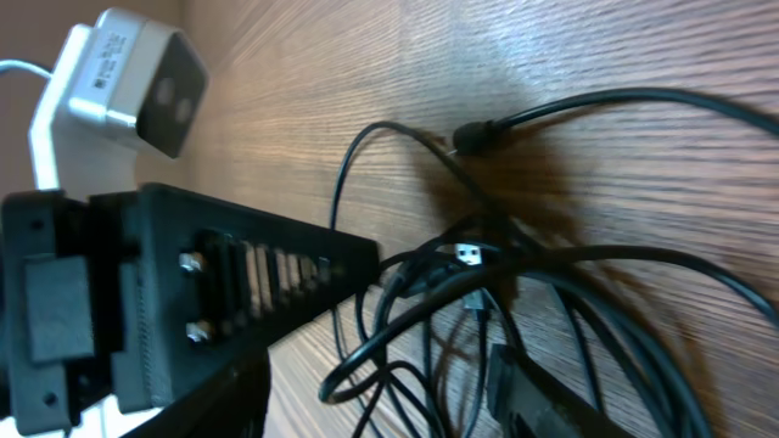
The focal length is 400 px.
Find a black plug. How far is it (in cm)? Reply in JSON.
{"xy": [475, 138], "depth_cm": 15.5}
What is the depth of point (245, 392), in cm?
7.7
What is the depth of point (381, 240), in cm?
22.4
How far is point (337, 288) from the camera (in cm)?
13.5
